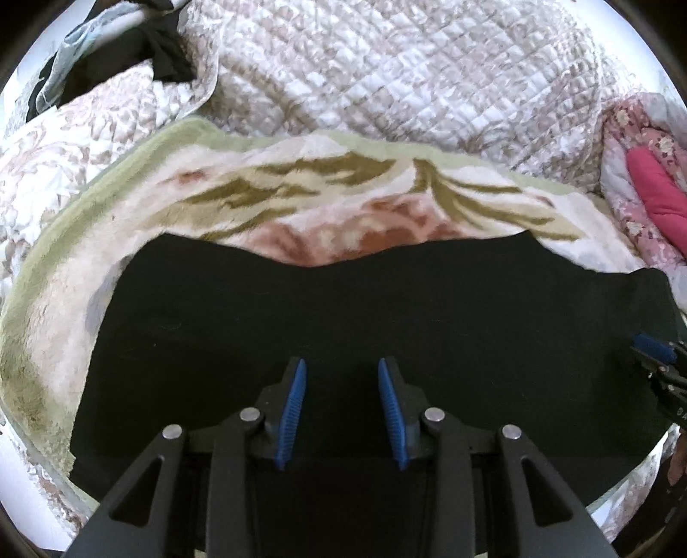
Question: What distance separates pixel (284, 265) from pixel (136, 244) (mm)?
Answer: 133 mm

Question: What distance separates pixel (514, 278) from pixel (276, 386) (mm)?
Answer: 181 mm

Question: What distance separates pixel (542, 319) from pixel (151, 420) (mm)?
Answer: 246 mm

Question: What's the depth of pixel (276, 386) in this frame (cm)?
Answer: It's 9.2 cm away.

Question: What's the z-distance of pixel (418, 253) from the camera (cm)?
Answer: About 18.1 cm.

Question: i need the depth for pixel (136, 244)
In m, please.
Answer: That's 0.167 m.

